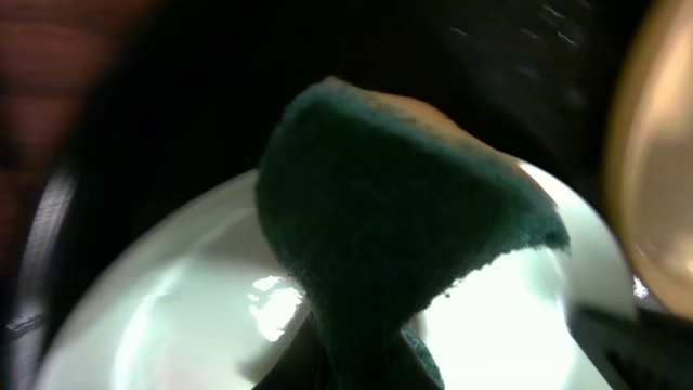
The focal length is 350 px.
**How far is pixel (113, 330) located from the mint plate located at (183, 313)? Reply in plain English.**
distance from pixel (113, 330) to the mint plate located at (183, 313) is roughly 20 millimetres

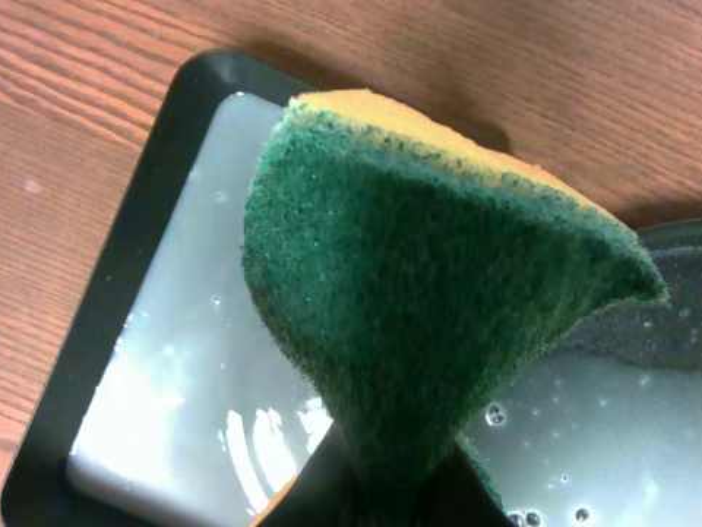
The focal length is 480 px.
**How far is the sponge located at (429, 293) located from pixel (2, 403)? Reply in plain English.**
distance from the sponge located at (429, 293) to pixel (2, 403) is roughly 325 millimetres

